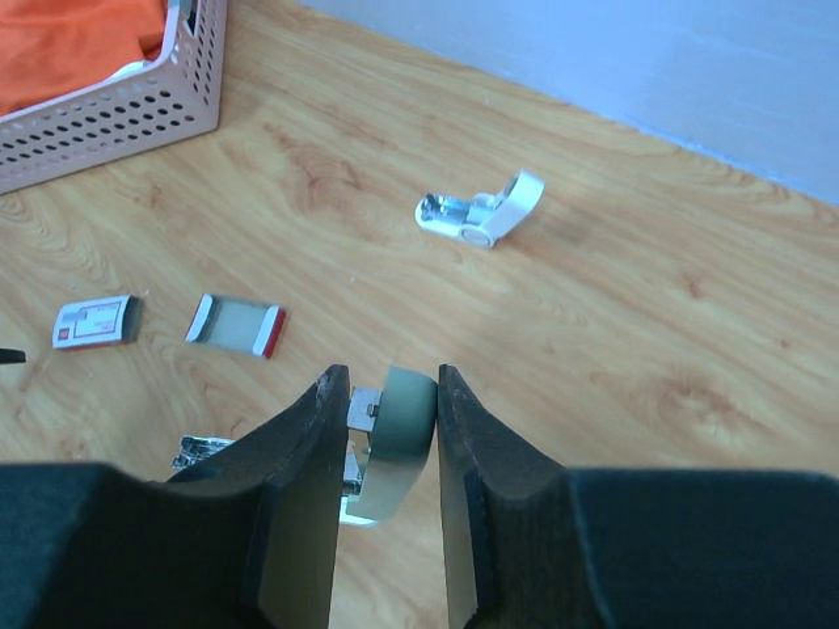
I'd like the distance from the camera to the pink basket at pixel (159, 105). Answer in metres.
about 0.432 m

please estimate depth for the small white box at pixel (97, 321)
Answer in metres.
about 0.404 m

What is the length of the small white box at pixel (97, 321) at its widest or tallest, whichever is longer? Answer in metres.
about 0.072 m

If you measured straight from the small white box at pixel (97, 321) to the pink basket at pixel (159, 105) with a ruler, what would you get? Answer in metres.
about 0.190 m

